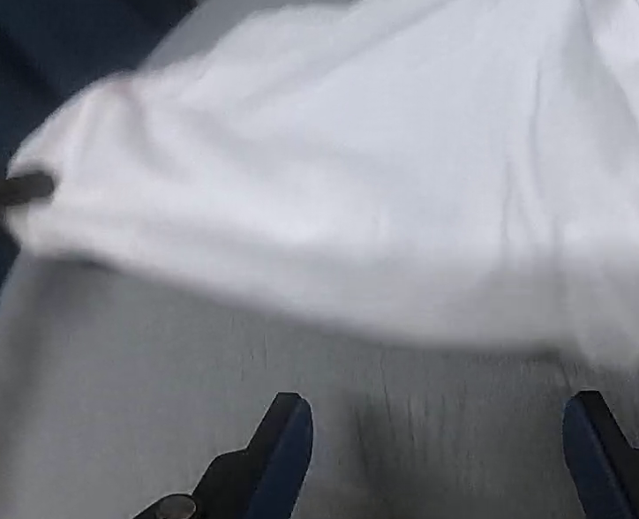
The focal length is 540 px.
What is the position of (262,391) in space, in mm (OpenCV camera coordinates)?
(-17, 37, 153)

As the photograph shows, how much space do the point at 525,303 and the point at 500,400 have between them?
0.02 meters

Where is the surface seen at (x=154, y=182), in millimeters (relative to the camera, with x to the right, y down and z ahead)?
(-68, -30, 212)

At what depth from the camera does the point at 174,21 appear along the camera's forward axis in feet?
2.08

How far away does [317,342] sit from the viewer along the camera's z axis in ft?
0.50

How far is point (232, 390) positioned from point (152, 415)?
0.04 meters

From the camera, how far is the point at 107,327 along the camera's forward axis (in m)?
0.23

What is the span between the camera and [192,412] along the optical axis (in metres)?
0.17

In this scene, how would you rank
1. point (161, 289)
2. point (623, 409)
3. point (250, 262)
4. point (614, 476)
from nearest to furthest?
point (614, 476) → point (623, 409) → point (250, 262) → point (161, 289)

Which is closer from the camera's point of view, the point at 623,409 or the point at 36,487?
the point at 623,409

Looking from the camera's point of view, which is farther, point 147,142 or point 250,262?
point 147,142

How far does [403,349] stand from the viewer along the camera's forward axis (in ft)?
0.43

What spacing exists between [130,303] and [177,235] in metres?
0.05

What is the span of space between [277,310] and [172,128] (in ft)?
0.35

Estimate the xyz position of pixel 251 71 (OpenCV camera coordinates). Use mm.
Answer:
(-34, -88, 246)

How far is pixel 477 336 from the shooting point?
0.397ft

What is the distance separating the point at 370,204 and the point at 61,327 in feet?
0.64

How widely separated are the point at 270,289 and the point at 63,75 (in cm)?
53.2

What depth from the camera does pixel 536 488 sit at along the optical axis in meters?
0.10

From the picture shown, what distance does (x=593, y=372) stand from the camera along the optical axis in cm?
10.1

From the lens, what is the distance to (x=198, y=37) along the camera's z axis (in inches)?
16.71

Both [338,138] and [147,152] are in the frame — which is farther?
[147,152]

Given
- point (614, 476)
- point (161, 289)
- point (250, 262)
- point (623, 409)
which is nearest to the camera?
point (614, 476)
